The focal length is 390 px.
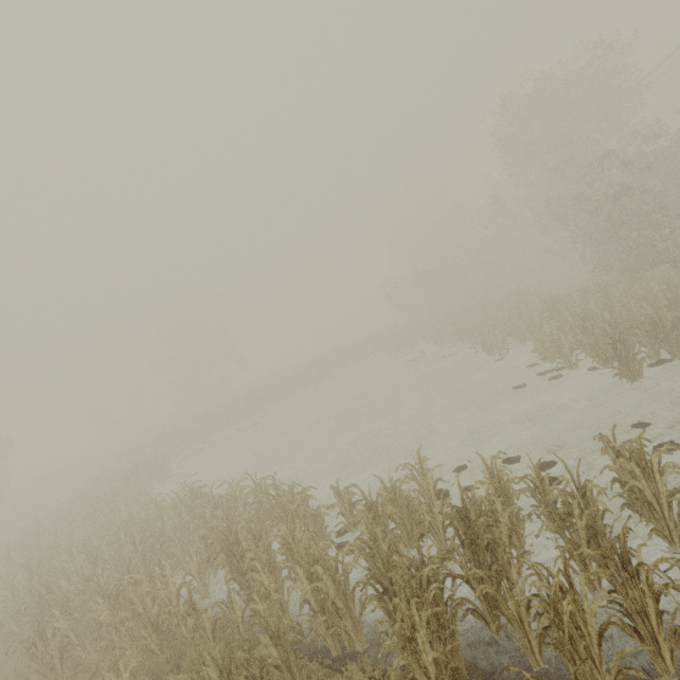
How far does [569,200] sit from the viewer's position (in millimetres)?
20496

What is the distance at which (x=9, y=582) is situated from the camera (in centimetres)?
1277

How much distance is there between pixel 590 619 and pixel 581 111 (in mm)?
29202

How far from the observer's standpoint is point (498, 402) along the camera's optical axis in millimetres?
14808

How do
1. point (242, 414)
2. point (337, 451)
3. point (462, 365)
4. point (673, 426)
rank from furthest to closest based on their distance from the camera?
point (242, 414)
point (462, 365)
point (337, 451)
point (673, 426)

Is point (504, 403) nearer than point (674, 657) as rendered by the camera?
No

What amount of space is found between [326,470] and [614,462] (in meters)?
10.9

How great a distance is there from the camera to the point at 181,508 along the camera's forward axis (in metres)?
13.2

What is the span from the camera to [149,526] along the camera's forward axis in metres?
13.3

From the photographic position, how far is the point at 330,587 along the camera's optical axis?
6515mm

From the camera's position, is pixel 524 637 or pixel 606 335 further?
pixel 606 335

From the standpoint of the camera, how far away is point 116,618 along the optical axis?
26.2 feet

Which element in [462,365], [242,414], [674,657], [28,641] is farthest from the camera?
[242,414]

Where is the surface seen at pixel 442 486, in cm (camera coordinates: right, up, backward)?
(284, -402, -1081)

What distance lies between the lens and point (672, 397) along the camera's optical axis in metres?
9.79

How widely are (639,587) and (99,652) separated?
401 inches

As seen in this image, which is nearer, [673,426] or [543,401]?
[673,426]

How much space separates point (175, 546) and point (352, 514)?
18.0 feet

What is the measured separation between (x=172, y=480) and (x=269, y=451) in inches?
273

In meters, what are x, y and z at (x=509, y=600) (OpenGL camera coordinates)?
(2.14, -3.27, -4.96)

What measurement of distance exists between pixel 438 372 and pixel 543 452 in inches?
473

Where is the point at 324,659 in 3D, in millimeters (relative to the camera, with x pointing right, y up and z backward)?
(-246, -5253, -6663)
